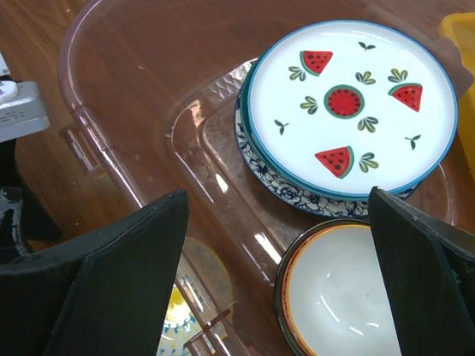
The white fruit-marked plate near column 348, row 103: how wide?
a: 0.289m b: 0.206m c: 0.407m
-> b
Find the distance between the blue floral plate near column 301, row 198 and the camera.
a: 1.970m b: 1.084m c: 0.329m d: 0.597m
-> c
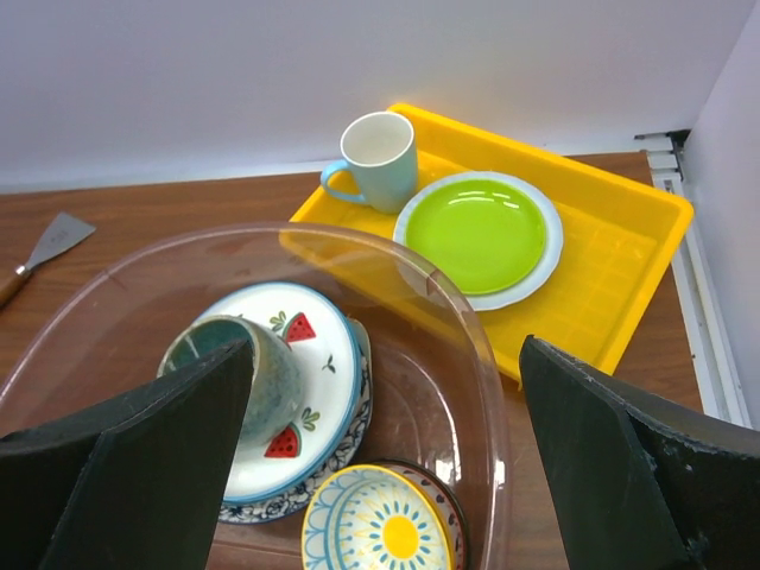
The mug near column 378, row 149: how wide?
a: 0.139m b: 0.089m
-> b
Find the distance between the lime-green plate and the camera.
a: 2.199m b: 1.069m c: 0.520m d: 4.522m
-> c
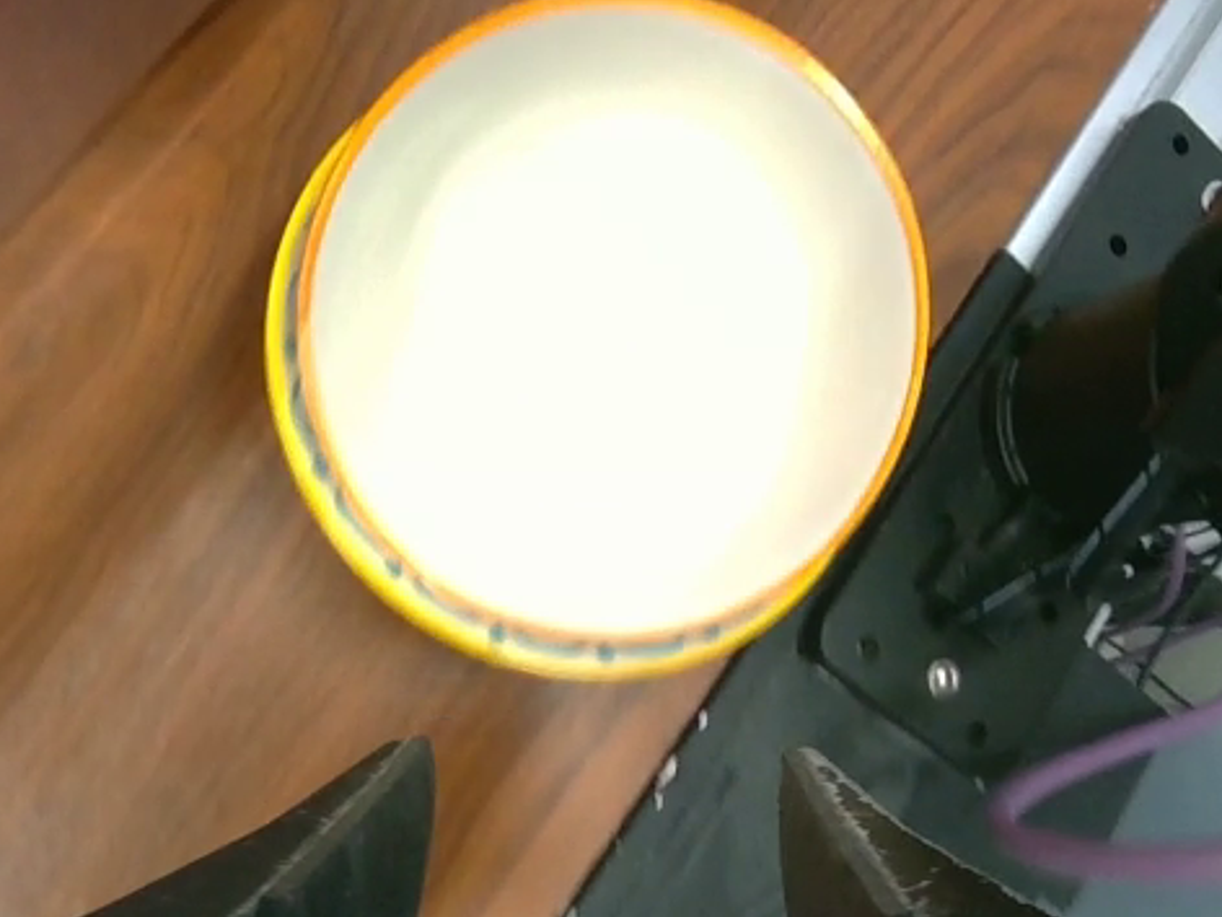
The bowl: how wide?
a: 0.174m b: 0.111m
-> b
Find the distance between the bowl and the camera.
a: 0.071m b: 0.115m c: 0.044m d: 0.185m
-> d
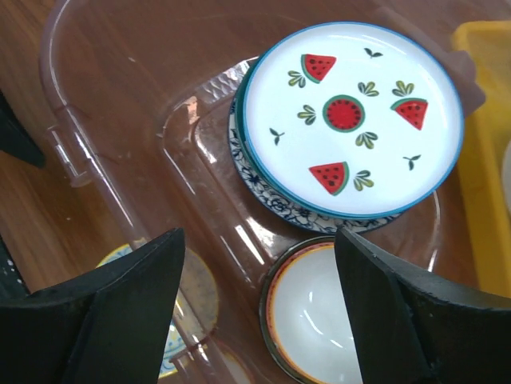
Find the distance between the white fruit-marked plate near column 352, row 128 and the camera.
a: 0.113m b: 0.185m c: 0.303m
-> c
